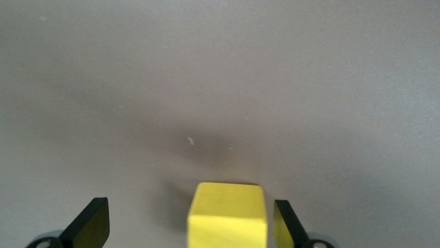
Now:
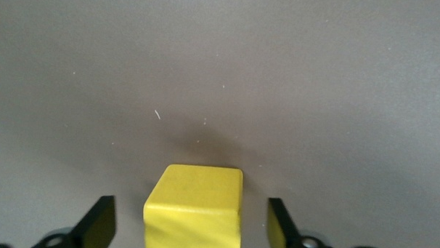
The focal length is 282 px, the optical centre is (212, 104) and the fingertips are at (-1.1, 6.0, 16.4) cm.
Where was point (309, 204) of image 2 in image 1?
[318, 214]
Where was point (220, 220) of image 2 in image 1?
[249, 228]
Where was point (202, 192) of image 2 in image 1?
[232, 205]
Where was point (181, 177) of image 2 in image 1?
[213, 192]
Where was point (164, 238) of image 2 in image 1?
[204, 244]
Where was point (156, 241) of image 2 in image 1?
[198, 246]
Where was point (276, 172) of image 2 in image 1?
[289, 187]
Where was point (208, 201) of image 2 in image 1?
[238, 212]
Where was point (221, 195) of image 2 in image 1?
[247, 207]
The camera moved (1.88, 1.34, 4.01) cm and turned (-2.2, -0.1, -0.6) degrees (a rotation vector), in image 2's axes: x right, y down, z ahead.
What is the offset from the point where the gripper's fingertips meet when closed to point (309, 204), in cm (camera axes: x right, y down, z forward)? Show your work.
Match in image 1: (318, 214)
Lens distortion: small
Without the rotation = (318, 214) rotated by (2.2, 0.1, 0.6) degrees = (316, 203)
Disparity in x = 316 - 309 = 7 px, too small to triangulate
Depth by eye ≈ 18.0 cm
Right of the camera ≈ 6.3 cm
Down from the camera ≈ 6.5 cm
From the fingertips = (right, down, depth) - fingertips = (6.3, 6.5, 18.0) - (-1.1, 6.0, 16.4) = (7.4, 0.5, 1.6) cm
Would closing now pinch that exact spot? no
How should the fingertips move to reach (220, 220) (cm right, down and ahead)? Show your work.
Match in image 1: (249, 228)
Lens distortion: small
Without the rotation = (249, 228) rotated by (2.2, 0.1, 0.6) degrees = (248, 216)
Disparity in x = 248 - 220 = 28 px
Pixels from centre = 248 - 212 = 36 px
Depth = (focal length · move right - pixels from centre · move ahead) / disparity = (282 · 1.88 - 36 · 4.01) / 28 = (530.16 - 144.36) / 28 = 385.8 / 28 = 13.8 cm
Right of the camera = (x - centre x) · depth / focal length = (220 - 212) · 13.8 / 282 = 0.4 cm
Down from the camera = (y - centre y) · depth / focal length = (220 - 104) · 13.8 / 282 = 5.7 cm
From the fingertips = (right, down, depth) - fingertips = (0.4, 5.7, 13.8) - (-1.1, 6.0, 16.4) = (1.5, -0.3, -2.6) cm
Would closing now pinch that exact spot? maybe
